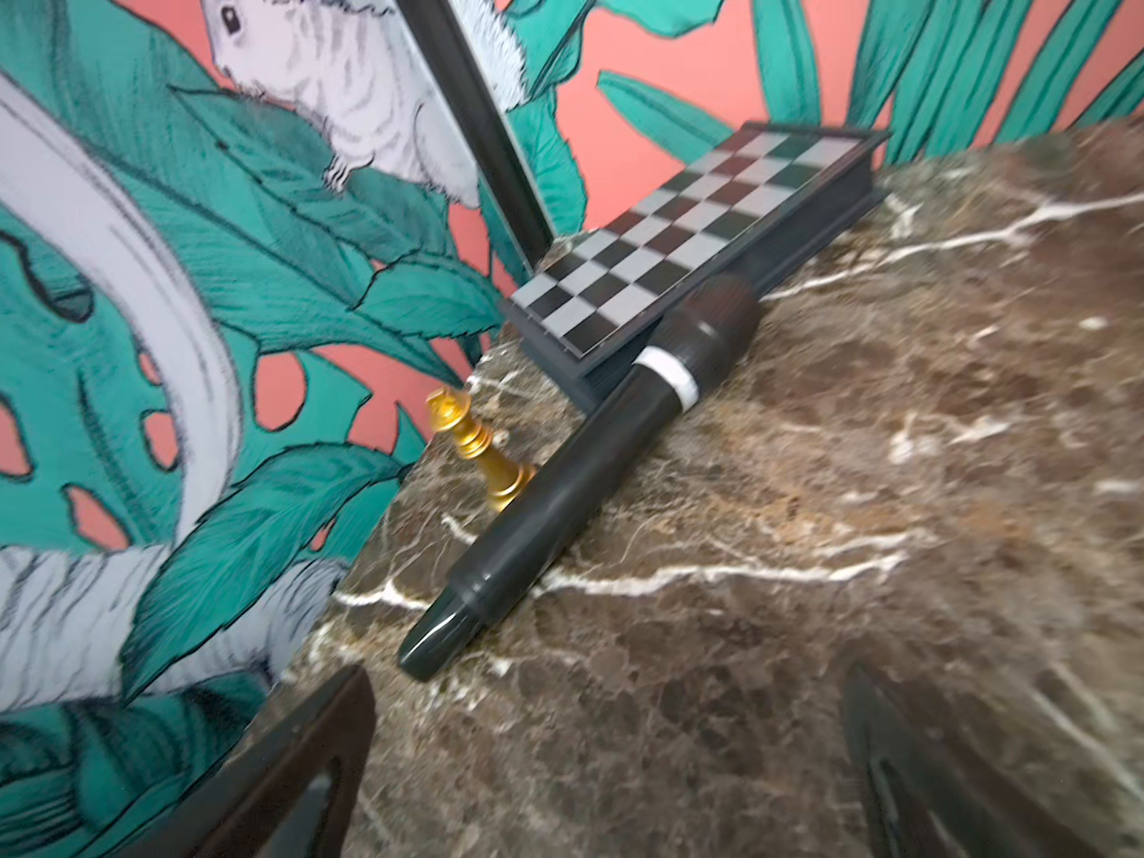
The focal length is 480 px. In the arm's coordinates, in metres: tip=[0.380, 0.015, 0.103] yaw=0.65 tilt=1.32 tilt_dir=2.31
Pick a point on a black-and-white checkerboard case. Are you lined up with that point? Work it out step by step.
Black-and-white checkerboard case: pixel (687, 244)
Where the gripper would land if it went straight down: (698, 799)
Gap right in the image ≈ 0.043 m, after correcting for the viewing angle (in raw pixels, the point is left of the landing spot)
Gap up in the image ≈ 0.253 m
Image right, in the arm's axes = (cos(yaw), sin(yaw)) = (cos(0.65), sin(0.65)) = (0.796, 0.605)
Image up, in the arm's axes = (-sin(yaw), cos(yaw)) = (-0.605, 0.796)
Move = gap right × image right + gap up × image up = 0.043 × (0.796, 0.605) + 0.253 × (-0.605, 0.796) = (-0.119, 0.227) m
New position = tip + move = (0.380, 0.015) + (-0.119, 0.227) = (0.261, 0.242) m
Length of the move = √((-0.119)² + 0.227²) = 0.256 m
Lined up (within 0.02 m)? 0.256 ≥ 0.02, so no
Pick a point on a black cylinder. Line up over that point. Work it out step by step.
Black cylinder: pixel (580, 459)
Where the gripper would land if it went straight down: (698, 799)
Gap right in the image ≈ -0.030 m
Gap up in the image ≈ 0.116 m
Image right, in the arm's axes = (cos(yaw), sin(yaw)) = (cos(0.65), sin(0.65)) = (0.796, 0.605)
Image up, in the arm's axes = (-sin(yaw), cos(yaw)) = (-0.605, 0.796)
Move = gap right × image right + gap up × image up = -0.030 × (0.796, 0.605) + 0.116 × (-0.605, 0.796) = (-0.094, 0.074) m
New position = tip + move = (0.380, 0.015) + (-0.094, 0.074) = (0.286, 0.089) m
Length of the move = √((-0.094)² + 0.074²) = 0.120 m
Lined up before moving (within 0.02 m)? 0.120 ≥ 0.02, so no
